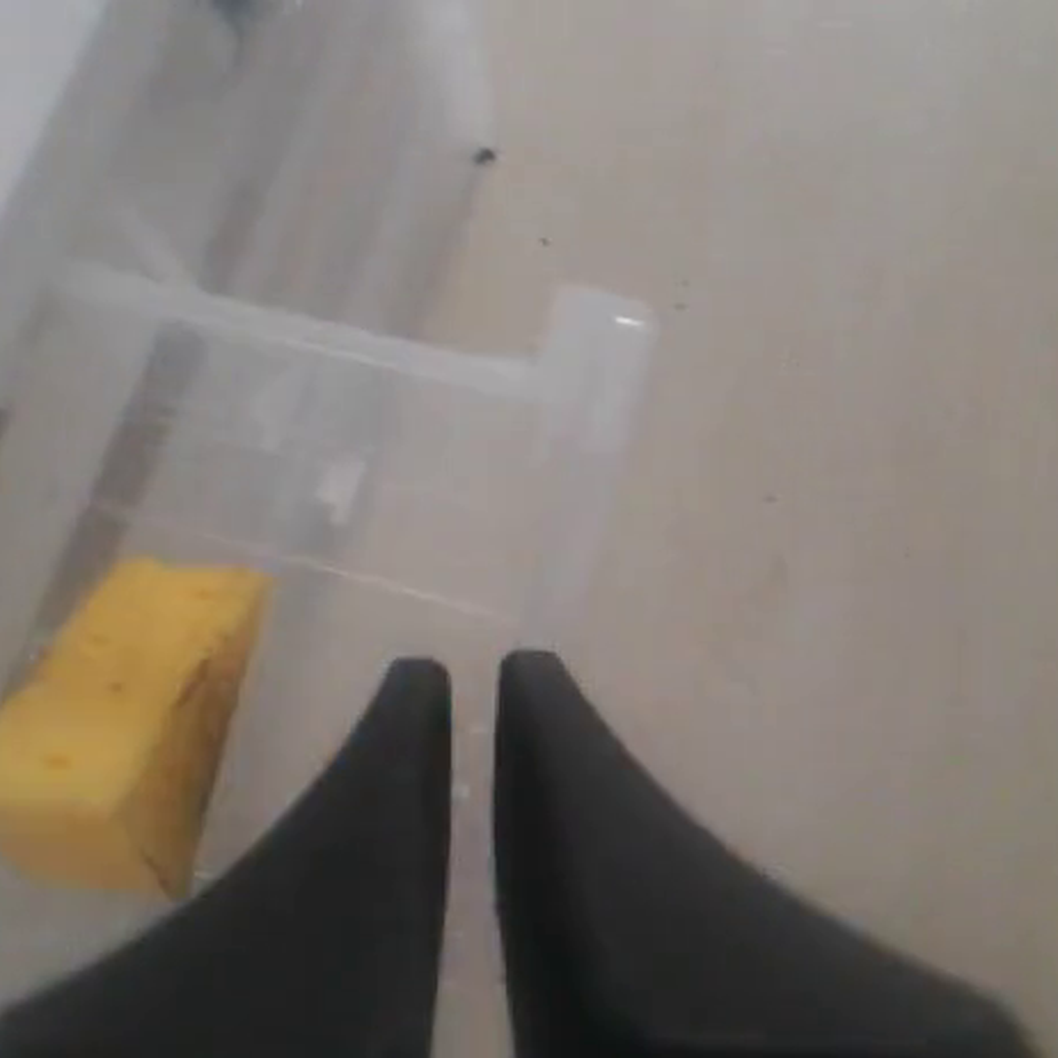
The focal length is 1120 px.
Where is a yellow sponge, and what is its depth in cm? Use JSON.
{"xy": [85, 779], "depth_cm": 20.0}
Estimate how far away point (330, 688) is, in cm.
39.5
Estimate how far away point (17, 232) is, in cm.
20.2
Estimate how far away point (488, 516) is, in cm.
40.8
